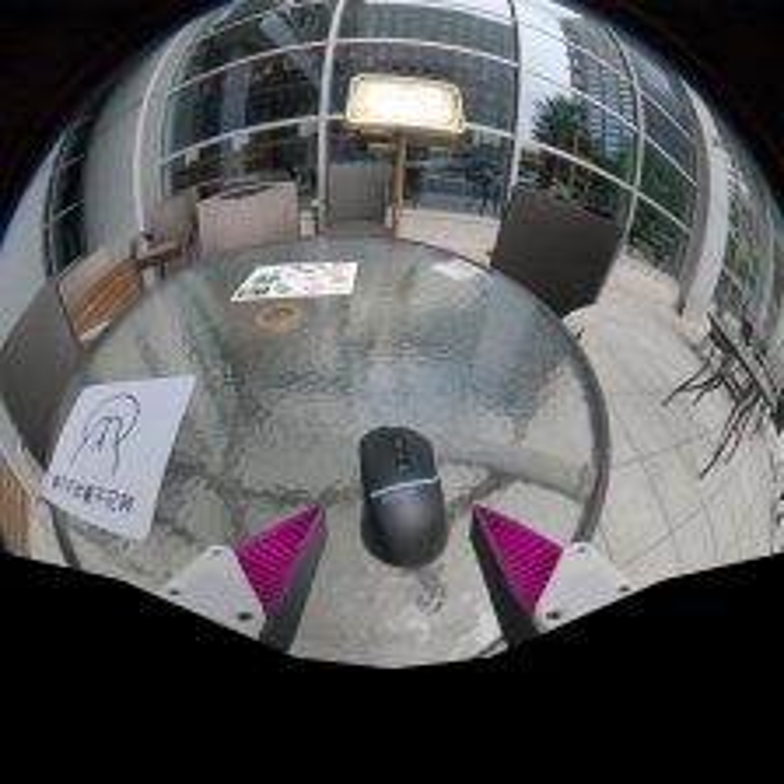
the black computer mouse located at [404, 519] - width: 5.1cm
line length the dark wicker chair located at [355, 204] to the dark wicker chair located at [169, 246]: 165.0cm
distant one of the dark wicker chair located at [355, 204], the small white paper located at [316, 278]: the dark wicker chair
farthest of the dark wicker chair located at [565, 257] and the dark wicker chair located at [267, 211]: the dark wicker chair located at [267, 211]
